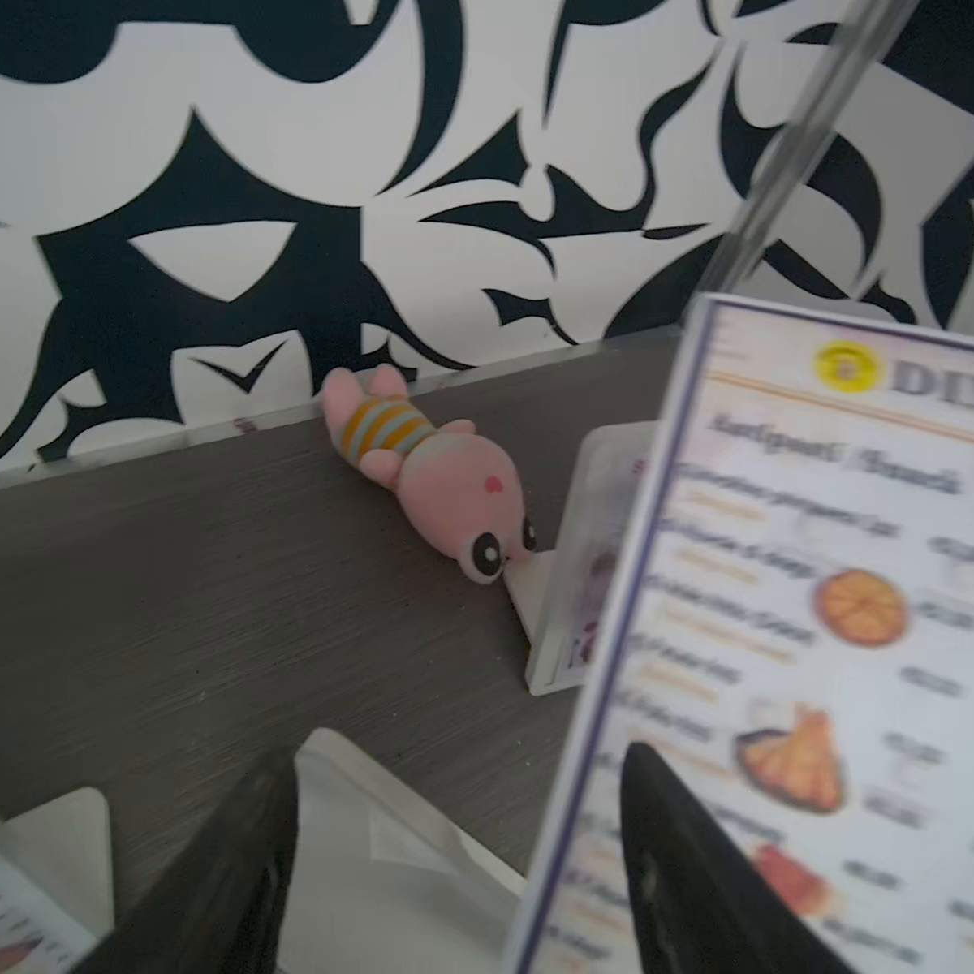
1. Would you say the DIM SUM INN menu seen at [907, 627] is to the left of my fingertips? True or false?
false
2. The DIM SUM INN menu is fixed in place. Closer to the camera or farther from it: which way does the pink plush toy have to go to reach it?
closer
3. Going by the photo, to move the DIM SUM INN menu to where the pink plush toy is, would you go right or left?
left
